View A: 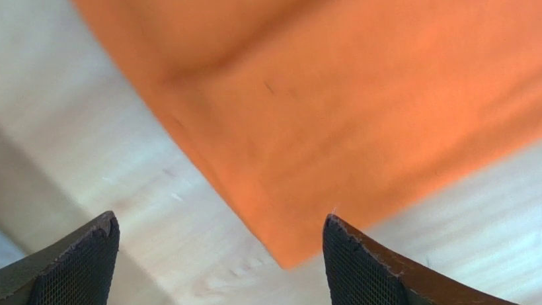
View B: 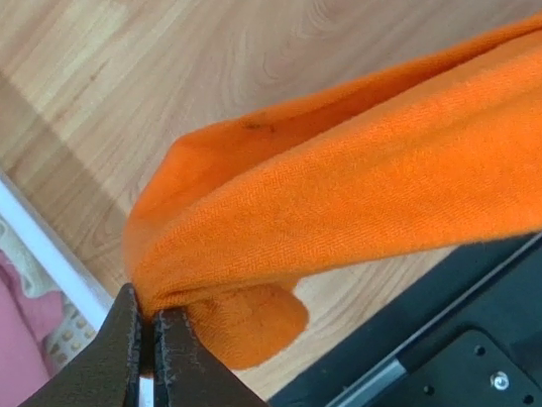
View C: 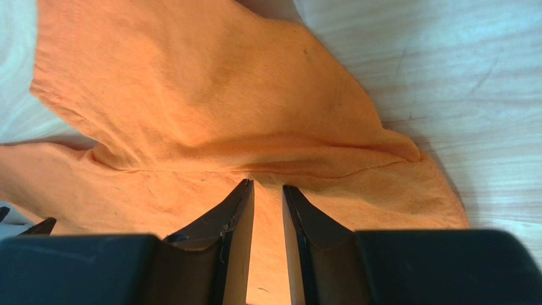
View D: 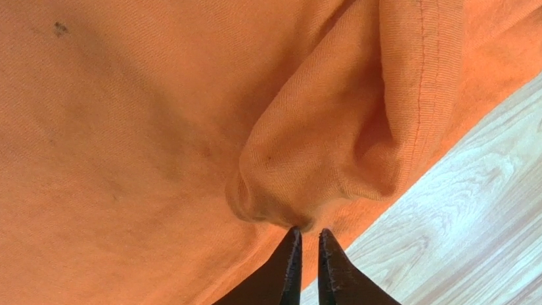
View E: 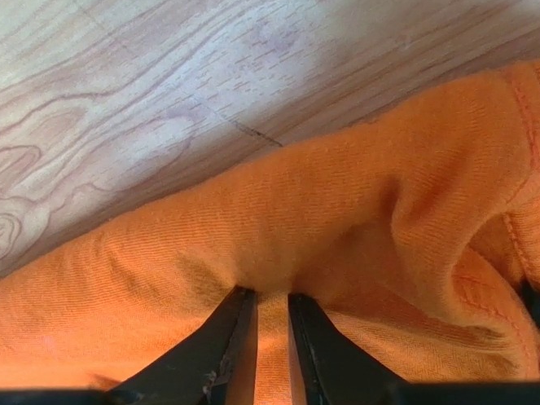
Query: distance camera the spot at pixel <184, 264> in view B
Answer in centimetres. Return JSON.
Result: {"estimate_cm": 13.0}
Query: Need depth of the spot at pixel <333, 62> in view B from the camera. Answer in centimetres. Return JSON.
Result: {"estimate_cm": 43.7}
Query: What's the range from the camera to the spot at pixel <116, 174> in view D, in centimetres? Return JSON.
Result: {"estimate_cm": 14.6}
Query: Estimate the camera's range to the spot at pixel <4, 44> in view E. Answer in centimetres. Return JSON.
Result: {"estimate_cm": 12.9}
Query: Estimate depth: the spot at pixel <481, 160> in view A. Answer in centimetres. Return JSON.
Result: {"estimate_cm": 25.4}
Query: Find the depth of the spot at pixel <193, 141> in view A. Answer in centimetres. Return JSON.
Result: {"estimate_cm": 23.6}
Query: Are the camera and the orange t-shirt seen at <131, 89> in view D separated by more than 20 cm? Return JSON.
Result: {"estimate": false}
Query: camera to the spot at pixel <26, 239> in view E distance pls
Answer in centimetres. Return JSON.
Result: {"estimate_cm": 18.1}
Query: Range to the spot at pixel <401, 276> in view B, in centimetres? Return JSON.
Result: {"estimate_cm": 44.5}
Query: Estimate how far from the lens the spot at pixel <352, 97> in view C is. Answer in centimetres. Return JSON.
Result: {"estimate_cm": 10.8}
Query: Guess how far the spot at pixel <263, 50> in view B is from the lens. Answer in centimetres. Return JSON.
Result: {"estimate_cm": 44.1}
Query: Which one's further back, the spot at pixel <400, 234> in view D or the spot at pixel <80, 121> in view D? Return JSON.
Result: {"estimate": "spot at pixel <400, 234> in view D"}
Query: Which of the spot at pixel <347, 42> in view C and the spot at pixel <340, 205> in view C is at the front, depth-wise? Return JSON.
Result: {"estimate": "spot at pixel <347, 42> in view C"}
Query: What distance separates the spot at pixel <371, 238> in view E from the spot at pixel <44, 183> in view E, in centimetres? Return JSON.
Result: {"estimate_cm": 10.0}
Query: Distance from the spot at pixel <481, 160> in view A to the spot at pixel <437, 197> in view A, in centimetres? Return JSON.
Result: {"estimate_cm": 3.1}
